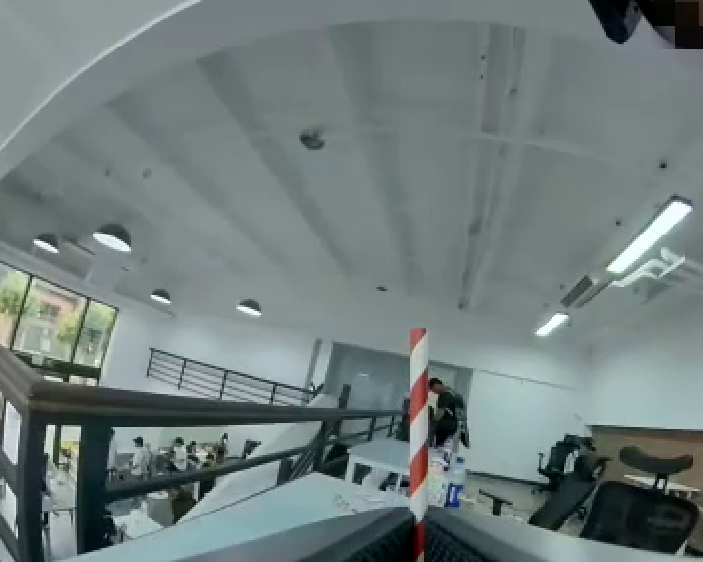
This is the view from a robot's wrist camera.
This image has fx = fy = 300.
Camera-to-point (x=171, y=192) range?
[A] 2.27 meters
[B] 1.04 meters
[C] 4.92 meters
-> [C]
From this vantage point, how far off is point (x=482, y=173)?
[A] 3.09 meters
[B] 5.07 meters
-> [A]
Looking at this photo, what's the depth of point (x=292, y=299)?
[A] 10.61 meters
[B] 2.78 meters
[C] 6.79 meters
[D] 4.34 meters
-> [C]
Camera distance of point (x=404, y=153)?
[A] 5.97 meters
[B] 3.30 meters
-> [B]
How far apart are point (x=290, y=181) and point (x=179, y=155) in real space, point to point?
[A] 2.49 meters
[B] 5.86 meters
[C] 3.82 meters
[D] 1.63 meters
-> [D]
